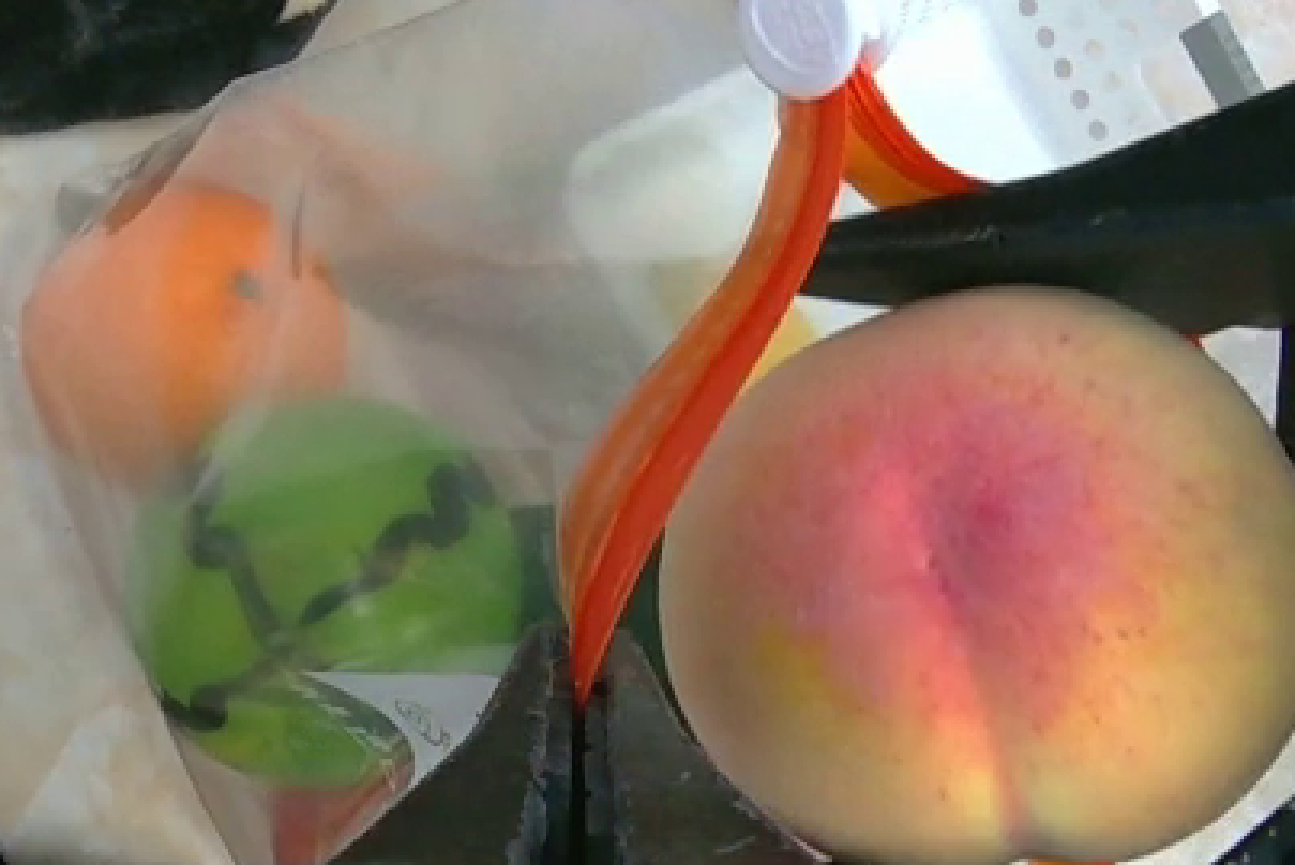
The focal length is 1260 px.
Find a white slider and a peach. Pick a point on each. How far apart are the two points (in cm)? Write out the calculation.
White slider: at (817, 11), depth ~ 13.1 cm
Peach: at (988, 573), depth ~ 13.5 cm
Difference in the image plane ~ 6.2 cm
Depth difference = 13.5 - 13.1 = 0.4 cm
Distance = sqrt(difference in the image plane**2 + depth difference**2) = sqrt(6.2**2 + 0.4**2) = 6.2 cm
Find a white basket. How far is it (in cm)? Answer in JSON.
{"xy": [1045, 4], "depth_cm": 51.2}
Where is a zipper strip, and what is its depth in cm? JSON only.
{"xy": [708, 358], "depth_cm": 13.3}
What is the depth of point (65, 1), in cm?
30.5
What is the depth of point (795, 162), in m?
0.14
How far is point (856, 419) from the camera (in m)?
0.14
